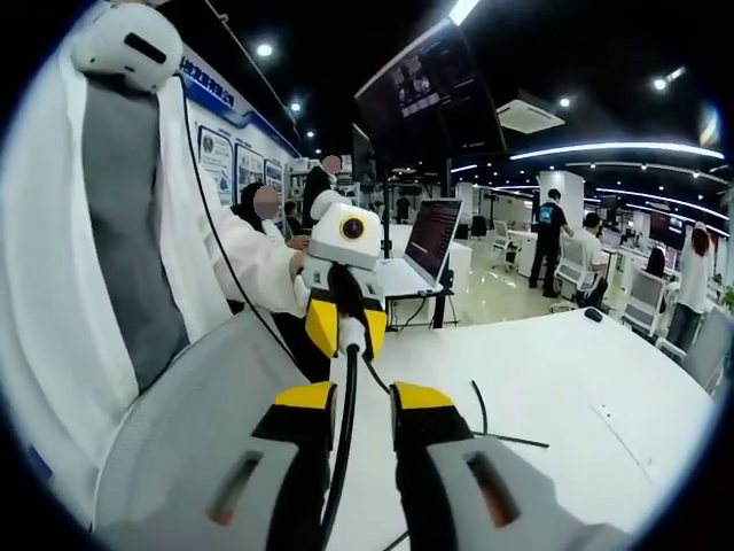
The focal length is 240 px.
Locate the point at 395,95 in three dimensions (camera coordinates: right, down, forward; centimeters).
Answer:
(8.6, -55.0, 58.1)

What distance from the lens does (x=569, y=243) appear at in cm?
186.9

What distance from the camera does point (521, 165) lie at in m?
4.558

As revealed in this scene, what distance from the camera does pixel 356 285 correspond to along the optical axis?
24.2cm

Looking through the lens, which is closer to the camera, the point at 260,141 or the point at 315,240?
the point at 315,240

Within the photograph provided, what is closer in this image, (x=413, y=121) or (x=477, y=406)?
(x=477, y=406)

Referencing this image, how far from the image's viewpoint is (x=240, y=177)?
2.315m

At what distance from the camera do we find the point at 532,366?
1.594ft

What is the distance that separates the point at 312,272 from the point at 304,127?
15.585 ft

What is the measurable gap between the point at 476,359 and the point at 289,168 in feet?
15.135

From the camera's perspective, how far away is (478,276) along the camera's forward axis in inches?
146.08

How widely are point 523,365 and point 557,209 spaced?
121.50 inches

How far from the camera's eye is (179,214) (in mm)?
239

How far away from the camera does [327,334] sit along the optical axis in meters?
0.194

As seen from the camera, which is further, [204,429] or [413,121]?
[413,121]

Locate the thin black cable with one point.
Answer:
(344, 425)

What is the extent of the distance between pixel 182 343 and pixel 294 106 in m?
4.186

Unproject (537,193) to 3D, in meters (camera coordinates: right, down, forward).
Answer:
(4.256, -2.086, 4.679)
